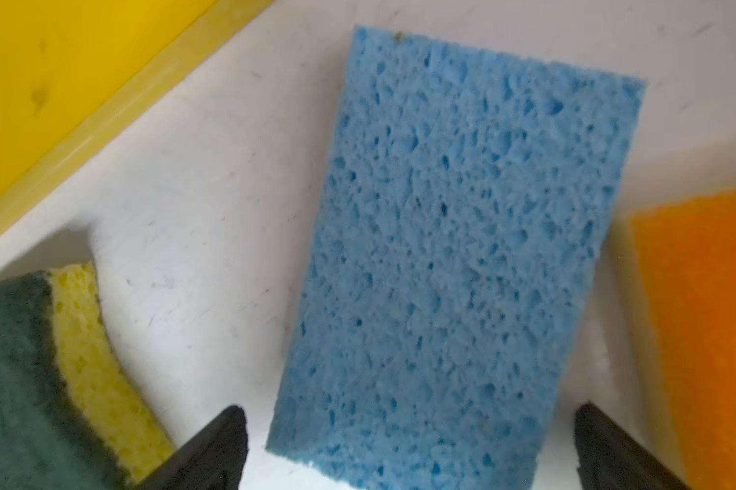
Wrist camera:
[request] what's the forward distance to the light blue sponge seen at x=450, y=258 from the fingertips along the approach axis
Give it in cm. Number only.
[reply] 1.5
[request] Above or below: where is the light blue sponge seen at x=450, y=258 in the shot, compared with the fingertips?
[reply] above
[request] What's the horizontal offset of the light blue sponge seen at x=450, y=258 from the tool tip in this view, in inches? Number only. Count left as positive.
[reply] -0.4
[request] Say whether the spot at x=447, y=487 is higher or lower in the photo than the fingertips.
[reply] lower
